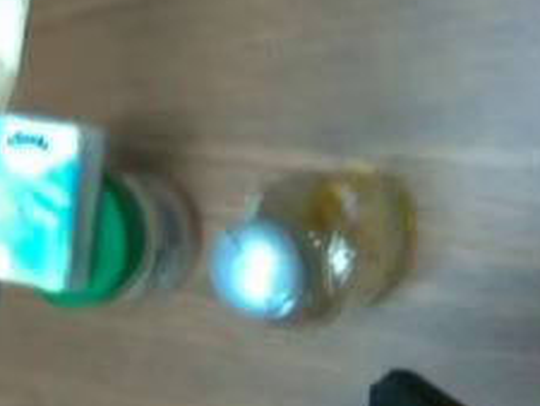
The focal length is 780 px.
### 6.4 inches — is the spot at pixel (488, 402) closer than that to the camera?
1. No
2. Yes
1

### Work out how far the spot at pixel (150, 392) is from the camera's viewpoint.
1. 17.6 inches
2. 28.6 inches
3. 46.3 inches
1

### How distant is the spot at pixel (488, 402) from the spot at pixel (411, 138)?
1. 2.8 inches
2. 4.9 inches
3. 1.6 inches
2

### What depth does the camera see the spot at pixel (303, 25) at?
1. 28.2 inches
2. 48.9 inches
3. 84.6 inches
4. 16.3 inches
4

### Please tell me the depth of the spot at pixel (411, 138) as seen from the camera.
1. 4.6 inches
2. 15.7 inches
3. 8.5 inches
2

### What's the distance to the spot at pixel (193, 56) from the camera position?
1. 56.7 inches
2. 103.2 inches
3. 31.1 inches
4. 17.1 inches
4

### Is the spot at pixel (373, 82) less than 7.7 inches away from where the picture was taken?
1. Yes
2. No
2

